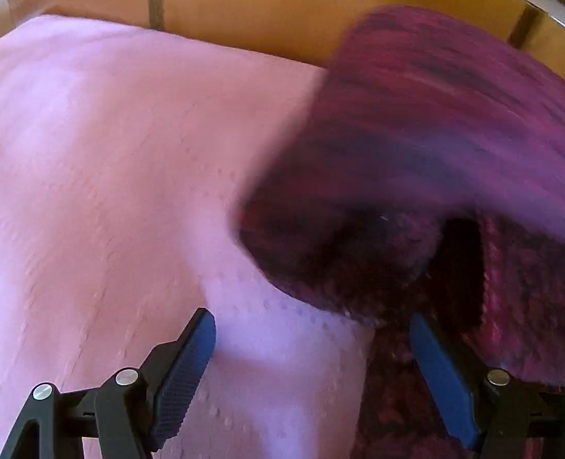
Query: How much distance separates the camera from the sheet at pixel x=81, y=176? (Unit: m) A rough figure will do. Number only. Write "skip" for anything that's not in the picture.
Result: 0.18
